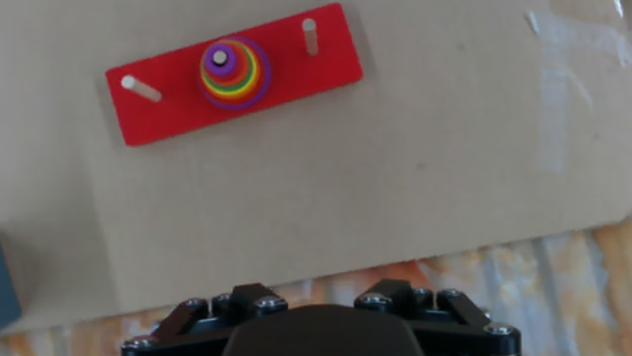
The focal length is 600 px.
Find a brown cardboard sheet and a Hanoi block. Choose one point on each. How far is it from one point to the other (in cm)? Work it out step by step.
Brown cardboard sheet: pixel (377, 174), depth ≈ 44.0 cm
Hanoi block: pixel (307, 75), depth ≈ 43.4 cm
Difference across the image ≈ 8.9 cm
Depth difference = 44.0 − 43.4 = 0.6 cm
Straight-line distance = √(difference across the image² + depth difference²) = √(8.9² + 0.6²) = 8.9 cm
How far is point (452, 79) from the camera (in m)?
0.445
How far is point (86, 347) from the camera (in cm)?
43.8
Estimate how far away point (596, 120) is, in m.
0.444
